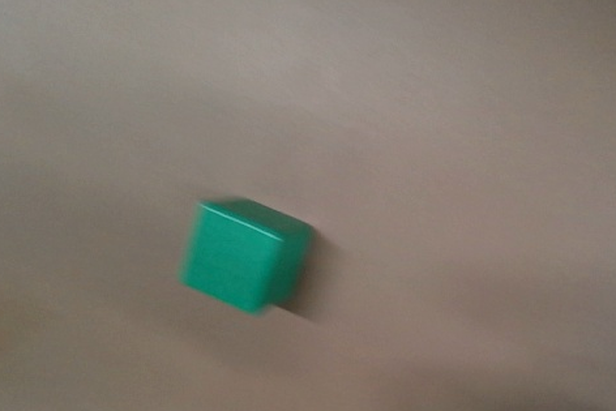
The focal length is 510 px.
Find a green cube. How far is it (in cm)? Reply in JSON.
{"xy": [243, 255], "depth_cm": 26.2}
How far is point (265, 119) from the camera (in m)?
0.298
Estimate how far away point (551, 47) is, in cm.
26.3
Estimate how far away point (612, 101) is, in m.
0.263
